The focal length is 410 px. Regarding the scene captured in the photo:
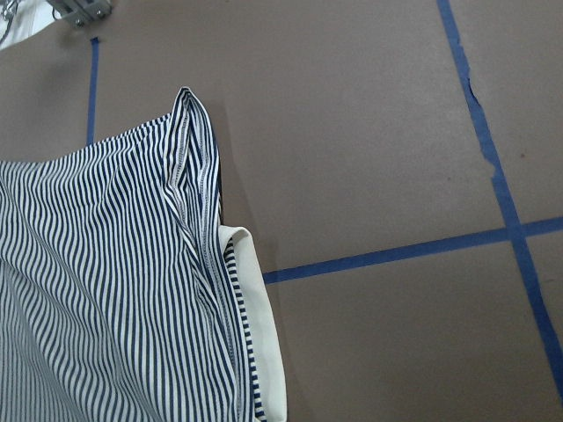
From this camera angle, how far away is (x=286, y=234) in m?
0.358

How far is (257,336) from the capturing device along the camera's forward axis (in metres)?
0.332

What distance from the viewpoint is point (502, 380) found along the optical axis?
0.272m

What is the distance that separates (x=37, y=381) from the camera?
39.6cm

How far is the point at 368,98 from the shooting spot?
37.0cm

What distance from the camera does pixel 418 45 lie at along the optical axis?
36.9 cm

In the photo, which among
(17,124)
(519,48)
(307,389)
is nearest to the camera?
(307,389)

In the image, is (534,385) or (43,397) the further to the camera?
(43,397)

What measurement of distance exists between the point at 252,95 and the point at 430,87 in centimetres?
17.1

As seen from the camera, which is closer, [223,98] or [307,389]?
[307,389]

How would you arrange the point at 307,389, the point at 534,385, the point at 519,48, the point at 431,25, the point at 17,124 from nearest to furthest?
the point at 534,385
the point at 307,389
the point at 519,48
the point at 431,25
the point at 17,124

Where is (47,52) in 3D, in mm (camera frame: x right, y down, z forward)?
(-321, -216, 555)

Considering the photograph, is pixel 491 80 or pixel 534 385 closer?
pixel 534 385

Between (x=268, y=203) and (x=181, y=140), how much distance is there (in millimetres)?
112

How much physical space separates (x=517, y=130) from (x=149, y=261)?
0.339 m

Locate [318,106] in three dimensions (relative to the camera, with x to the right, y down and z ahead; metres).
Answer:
(0.034, -0.098, 0.386)

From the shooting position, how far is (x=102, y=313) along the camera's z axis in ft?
1.235

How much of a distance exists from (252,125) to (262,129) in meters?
0.013

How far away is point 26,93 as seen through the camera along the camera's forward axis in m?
0.545

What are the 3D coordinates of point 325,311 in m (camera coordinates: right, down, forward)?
(0.035, 0.082, 0.326)

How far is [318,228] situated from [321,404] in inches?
5.43

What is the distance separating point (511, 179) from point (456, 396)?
0.164 m

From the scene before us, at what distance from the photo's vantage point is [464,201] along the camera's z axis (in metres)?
0.315
